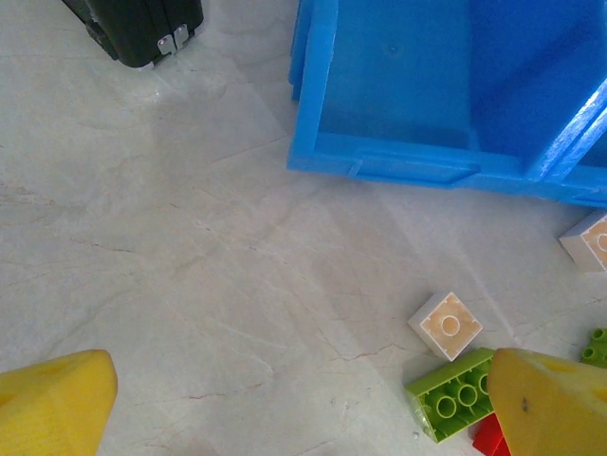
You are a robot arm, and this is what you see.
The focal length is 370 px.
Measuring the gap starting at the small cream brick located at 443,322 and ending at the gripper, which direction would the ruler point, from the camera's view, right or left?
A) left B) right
A
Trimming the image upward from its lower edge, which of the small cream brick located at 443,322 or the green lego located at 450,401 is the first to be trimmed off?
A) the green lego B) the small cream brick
A
